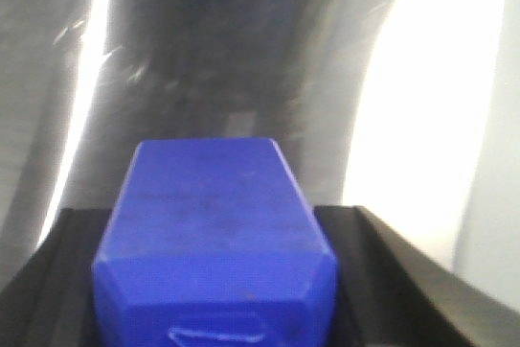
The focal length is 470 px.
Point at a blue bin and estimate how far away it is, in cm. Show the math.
Pixel: (216, 265)
Opposite edges: (100, 247), (329, 247)
Size in pixels = 329 − 100 = 229 px
True size ≈ 3.8 cm
Depth = focal length × true size / size in pixels = 470 × 3.8 / 229 = 7.8 cm
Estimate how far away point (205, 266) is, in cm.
7.5
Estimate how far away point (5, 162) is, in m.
0.242
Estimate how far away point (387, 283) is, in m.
0.081
